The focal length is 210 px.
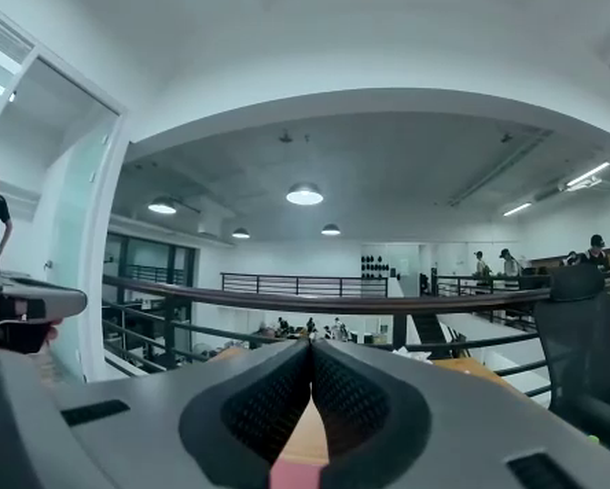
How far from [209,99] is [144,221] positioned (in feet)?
14.90

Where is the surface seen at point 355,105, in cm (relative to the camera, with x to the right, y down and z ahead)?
(32.5, -91.7, 117.7)

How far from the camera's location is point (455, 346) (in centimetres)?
84.8

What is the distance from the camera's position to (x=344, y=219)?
609.1cm

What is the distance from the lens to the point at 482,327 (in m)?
3.46

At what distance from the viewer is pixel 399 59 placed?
103.7 centimetres

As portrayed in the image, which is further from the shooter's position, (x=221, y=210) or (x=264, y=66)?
(x=221, y=210)

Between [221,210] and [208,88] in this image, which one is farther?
[221,210]

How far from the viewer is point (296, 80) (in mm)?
1184

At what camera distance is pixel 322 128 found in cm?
308.4

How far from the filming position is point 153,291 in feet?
4.13

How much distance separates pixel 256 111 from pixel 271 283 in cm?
599.5

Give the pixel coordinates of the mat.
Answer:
[294, 486]

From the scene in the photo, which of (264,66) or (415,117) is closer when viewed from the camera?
(264,66)

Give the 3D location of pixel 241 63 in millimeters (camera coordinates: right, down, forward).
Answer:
(-549, -1507, 1359)

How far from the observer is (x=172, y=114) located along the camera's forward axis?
1442 mm

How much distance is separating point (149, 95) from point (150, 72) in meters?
0.29

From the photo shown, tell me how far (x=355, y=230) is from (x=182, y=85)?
5.33m
